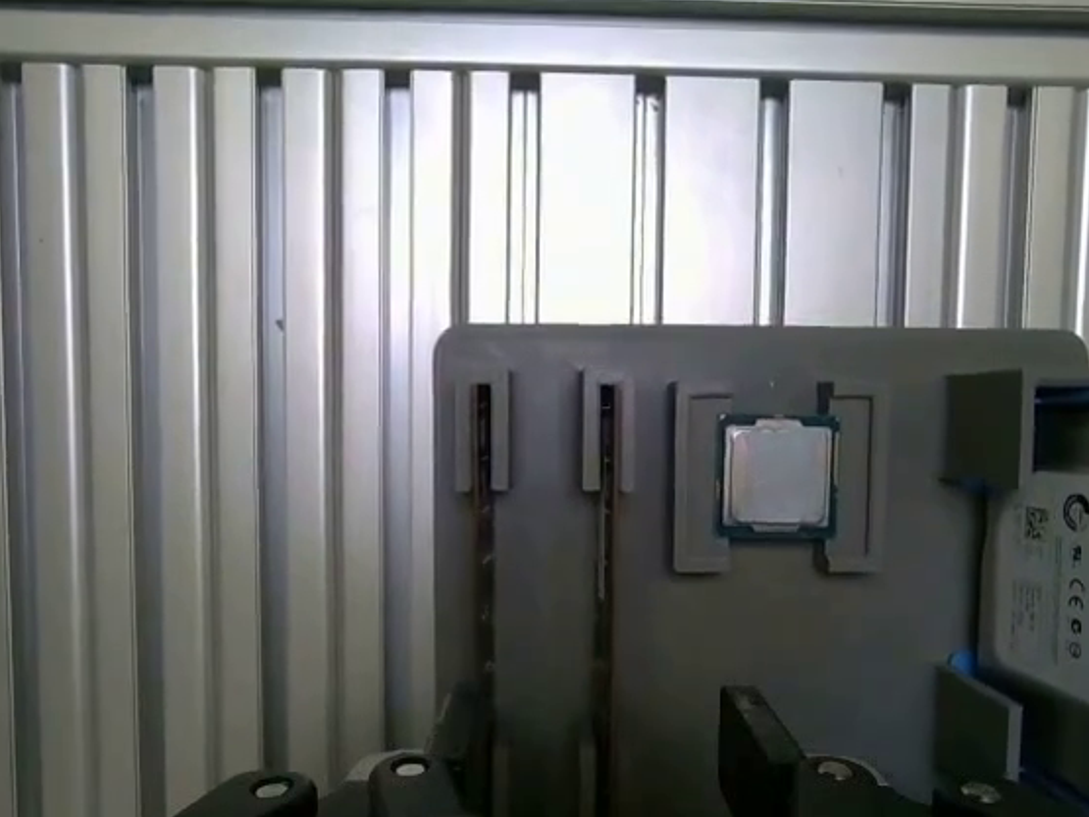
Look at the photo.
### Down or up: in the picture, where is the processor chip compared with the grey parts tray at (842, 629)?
Up.

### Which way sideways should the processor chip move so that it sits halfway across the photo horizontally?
Left.

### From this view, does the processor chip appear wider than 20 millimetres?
Yes.

